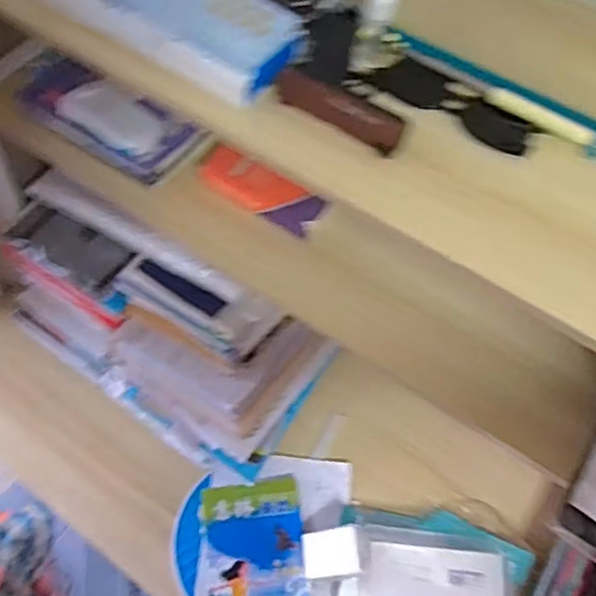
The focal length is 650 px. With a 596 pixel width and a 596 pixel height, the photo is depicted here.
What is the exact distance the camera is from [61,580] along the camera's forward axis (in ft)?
4.323

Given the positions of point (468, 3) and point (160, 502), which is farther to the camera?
point (160, 502)

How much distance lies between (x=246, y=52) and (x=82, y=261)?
0.517 metres

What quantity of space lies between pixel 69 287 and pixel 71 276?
24mm

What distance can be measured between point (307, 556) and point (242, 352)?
31.1 centimetres

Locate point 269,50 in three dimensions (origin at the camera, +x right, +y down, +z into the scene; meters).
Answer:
(-0.023, -0.198, 0.519)

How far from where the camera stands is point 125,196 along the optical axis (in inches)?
31.66

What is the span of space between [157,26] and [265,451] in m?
0.617

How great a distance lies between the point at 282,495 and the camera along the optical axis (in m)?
0.977

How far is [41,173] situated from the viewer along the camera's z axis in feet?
3.120

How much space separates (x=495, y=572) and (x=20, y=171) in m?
0.887

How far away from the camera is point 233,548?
0.948 m

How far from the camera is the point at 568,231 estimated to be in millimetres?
506

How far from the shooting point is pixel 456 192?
50.8 centimetres

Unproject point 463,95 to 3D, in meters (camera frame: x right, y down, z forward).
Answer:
(0.135, -0.166, 0.543)

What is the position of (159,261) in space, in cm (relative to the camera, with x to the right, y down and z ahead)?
(-18.9, -5.0, 87.2)

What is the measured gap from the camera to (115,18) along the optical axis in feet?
1.818

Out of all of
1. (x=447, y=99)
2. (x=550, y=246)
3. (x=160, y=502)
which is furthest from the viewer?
(x=160, y=502)

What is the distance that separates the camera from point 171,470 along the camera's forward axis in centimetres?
104.9

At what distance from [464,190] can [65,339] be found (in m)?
0.793

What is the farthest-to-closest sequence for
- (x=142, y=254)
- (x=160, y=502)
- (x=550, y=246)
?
(x=160, y=502), (x=142, y=254), (x=550, y=246)

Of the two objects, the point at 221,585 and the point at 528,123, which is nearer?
the point at 528,123

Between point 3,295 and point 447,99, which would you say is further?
point 3,295
